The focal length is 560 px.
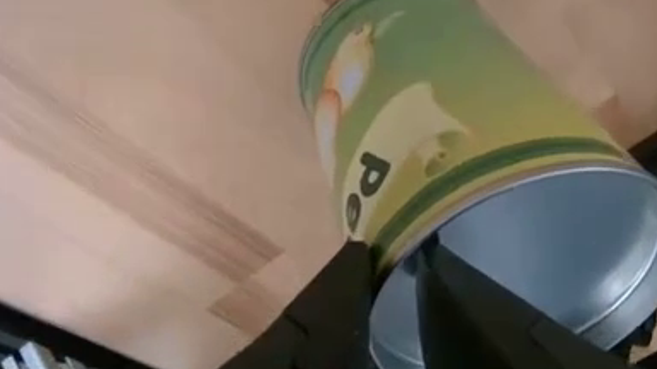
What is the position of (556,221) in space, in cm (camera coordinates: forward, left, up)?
(10.9, -4.5, -0.7)

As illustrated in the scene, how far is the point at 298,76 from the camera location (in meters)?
0.17

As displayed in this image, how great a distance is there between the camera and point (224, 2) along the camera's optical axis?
154mm

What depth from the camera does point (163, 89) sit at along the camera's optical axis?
0.17 m

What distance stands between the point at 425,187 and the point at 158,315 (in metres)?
0.17

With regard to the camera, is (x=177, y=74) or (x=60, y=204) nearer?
(x=177, y=74)

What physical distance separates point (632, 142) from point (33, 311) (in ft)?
0.78

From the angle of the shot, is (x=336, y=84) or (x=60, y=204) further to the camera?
(x=60, y=204)

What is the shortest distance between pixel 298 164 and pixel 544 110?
0.344ft

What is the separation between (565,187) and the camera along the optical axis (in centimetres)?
10.4

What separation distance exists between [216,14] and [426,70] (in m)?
0.07

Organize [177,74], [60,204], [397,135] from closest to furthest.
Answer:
[397,135], [177,74], [60,204]

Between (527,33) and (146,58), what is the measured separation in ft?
0.38

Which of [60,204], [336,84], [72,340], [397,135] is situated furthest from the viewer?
[72,340]

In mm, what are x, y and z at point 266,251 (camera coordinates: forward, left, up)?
(215, 24, -26)

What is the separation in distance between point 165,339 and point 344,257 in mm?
172

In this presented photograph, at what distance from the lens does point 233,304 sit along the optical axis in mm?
231

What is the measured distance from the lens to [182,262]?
212mm

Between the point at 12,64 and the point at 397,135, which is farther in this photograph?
the point at 12,64

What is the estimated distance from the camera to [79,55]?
0.16 meters

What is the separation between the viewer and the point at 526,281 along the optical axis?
0.381ft

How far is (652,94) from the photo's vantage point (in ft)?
0.65

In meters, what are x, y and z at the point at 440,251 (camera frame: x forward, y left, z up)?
(0.092, -0.018, -0.011)
